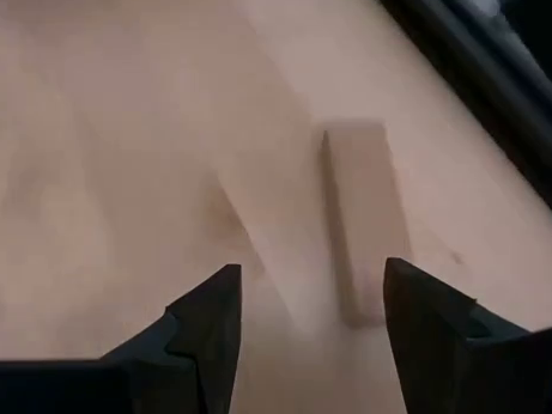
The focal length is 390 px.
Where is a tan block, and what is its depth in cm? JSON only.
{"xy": [363, 224], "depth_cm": 14.0}
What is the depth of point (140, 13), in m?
0.200
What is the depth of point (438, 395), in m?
0.069
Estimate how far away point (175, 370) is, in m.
0.054
